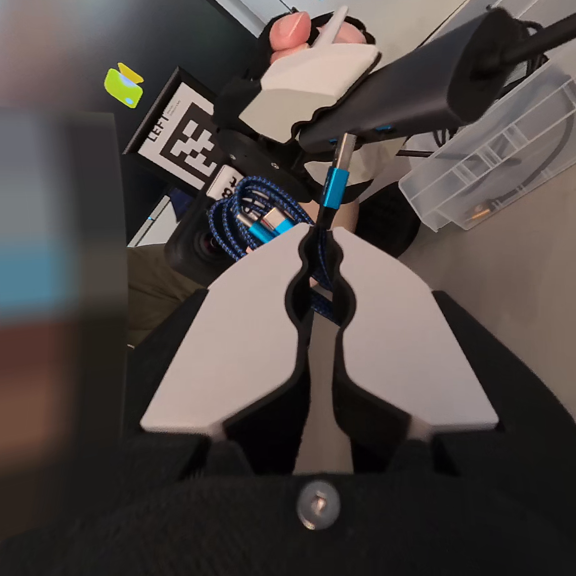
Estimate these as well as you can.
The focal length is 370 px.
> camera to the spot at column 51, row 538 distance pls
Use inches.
roughly 2.3 inches
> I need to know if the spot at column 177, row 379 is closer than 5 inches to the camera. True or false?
true
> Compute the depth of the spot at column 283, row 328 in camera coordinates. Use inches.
roughly 3.4 inches
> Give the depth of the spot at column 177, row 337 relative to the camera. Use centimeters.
roughly 8.7 centimeters
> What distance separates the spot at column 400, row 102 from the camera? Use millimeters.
roughly 96 millimeters
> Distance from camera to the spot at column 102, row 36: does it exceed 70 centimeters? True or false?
true
